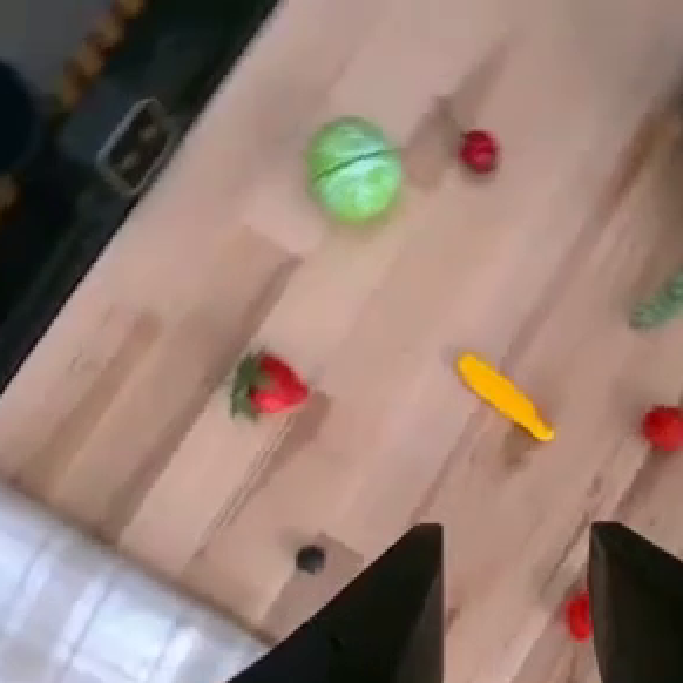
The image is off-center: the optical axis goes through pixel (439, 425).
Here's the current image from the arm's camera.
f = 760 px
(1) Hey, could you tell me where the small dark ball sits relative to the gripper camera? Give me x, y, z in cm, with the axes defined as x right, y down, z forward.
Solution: (-7.6, 6.9, 40.1)
